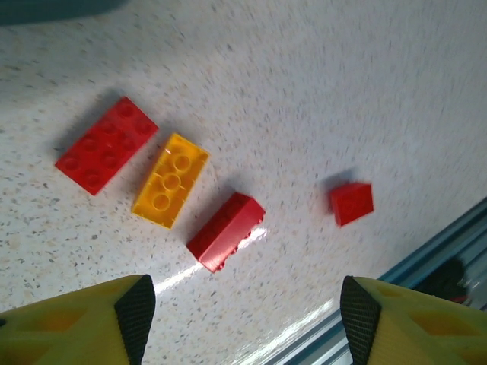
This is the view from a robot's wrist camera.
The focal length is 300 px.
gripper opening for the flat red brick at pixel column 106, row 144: 3.1 cm
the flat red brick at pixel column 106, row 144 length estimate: 6.3 cm
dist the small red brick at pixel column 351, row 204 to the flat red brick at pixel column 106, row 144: 22.3 cm
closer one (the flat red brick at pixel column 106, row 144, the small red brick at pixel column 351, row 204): the flat red brick
